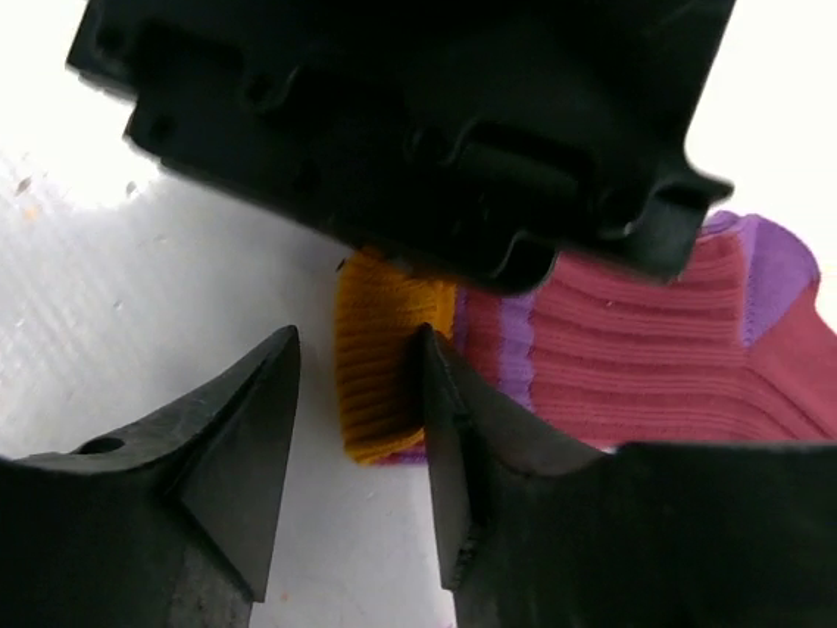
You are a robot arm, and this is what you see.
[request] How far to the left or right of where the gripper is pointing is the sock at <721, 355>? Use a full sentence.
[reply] Relative to the jaws, the side-to-side position of the sock at <721, 355> is 12.1 cm right.
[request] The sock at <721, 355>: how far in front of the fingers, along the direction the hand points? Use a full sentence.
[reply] In the gripper's forward direction, the gap from the tips to the sock at <721, 355> measures 2.2 cm.
